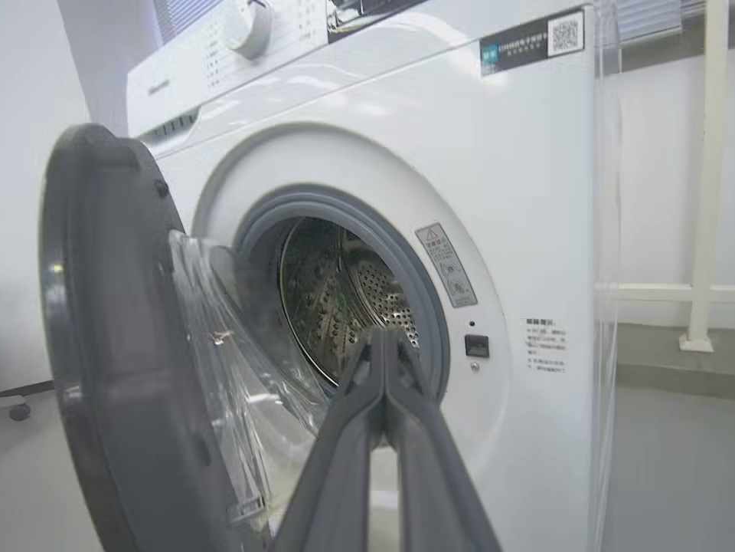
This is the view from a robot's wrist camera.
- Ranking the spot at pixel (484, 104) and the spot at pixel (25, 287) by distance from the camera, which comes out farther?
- The spot at pixel (25, 287) is further away.
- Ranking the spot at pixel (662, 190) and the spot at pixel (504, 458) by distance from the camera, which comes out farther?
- The spot at pixel (662, 190) is further away.
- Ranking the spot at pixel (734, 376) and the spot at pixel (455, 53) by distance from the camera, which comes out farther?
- The spot at pixel (734, 376) is further away.
